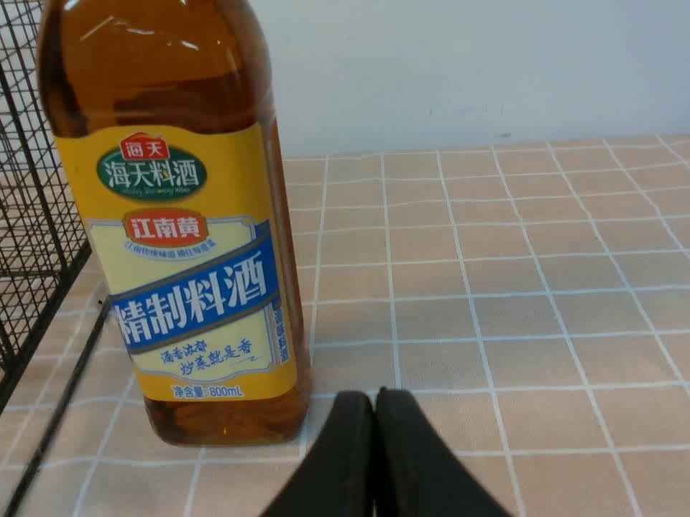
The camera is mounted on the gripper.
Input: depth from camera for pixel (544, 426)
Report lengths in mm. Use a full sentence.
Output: Looking through the camera, pixel (544, 426) is about 321 mm away.
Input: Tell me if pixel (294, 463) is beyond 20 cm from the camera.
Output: yes
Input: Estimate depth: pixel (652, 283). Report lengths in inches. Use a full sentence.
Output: The camera sees pixel (652, 283) at a depth of 16.2 in.
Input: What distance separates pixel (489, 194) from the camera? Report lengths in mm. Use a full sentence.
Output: The depth of pixel (489, 194) is 518 mm.
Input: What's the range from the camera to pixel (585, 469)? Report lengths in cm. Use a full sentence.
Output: The z-distance from the camera to pixel (585, 469) is 30.0 cm.
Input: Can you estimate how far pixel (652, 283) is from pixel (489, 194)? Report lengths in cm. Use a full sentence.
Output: Measured point to point, pixel (489, 194) and pixel (652, 283) are 14.9 cm apart.
